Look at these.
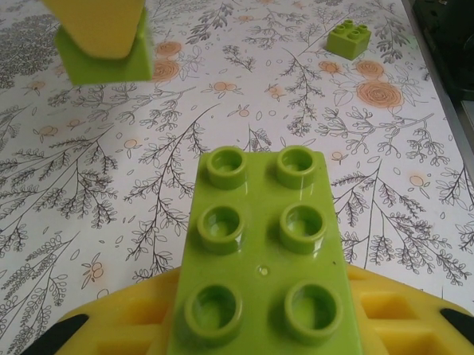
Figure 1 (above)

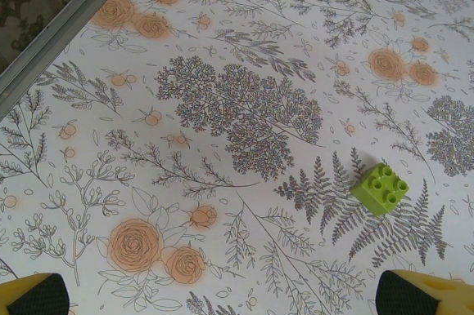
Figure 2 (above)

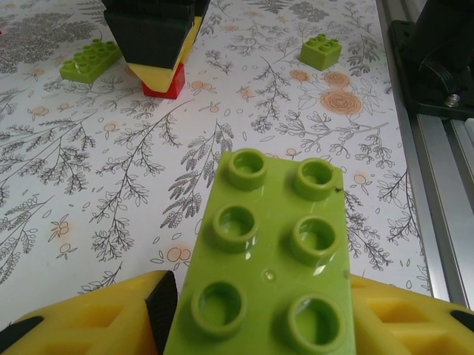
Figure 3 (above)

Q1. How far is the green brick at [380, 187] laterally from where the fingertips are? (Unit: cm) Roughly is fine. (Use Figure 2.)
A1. right 13 centimeters

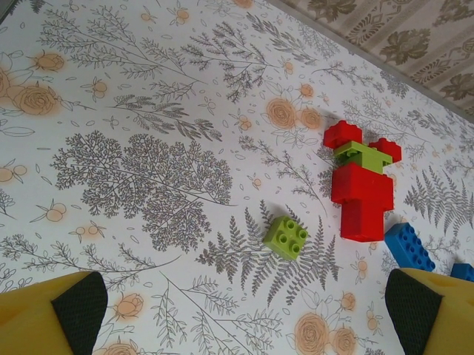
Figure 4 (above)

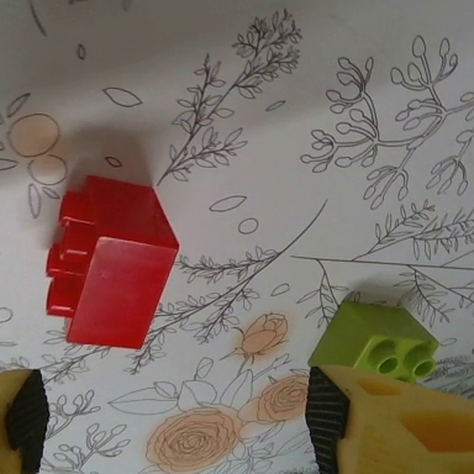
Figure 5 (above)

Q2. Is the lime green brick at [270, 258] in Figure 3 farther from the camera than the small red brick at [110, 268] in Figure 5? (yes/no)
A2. no

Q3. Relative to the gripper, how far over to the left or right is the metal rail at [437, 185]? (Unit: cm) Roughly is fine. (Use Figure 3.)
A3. right 14 centimeters

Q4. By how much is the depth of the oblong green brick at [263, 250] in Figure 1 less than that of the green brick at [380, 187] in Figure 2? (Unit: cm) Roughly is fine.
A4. 20 centimeters

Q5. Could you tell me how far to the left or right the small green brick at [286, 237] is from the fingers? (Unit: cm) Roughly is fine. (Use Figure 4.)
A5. right 4 centimeters

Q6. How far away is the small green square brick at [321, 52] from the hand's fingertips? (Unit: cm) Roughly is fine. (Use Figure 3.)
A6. 28 centimeters

